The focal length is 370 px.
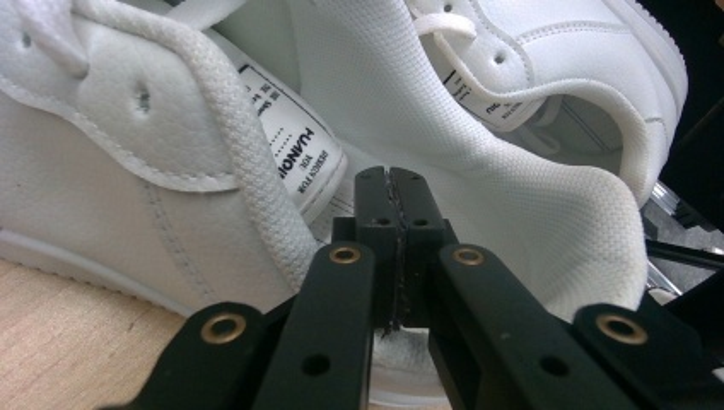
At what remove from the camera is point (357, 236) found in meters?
0.085

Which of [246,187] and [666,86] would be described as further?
[666,86]

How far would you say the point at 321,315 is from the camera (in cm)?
6.0

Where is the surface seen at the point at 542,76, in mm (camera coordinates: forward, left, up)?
(150, -73, 53)

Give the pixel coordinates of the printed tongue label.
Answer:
(294, 140)

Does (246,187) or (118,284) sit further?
(118,284)

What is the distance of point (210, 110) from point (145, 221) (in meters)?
0.049

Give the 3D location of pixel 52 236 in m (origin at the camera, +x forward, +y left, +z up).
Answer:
(0.104, 0.088, -0.009)

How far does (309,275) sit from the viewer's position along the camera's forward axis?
7.0cm

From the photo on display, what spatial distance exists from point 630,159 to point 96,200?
21.2 cm

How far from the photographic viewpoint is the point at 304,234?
0.095m

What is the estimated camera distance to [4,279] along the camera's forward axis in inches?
4.61

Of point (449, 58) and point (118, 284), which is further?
point (449, 58)

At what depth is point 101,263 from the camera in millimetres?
109

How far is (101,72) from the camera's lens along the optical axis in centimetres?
9.4

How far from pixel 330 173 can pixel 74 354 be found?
0.102 m

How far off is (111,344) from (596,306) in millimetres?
142

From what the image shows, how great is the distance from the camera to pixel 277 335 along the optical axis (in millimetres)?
67
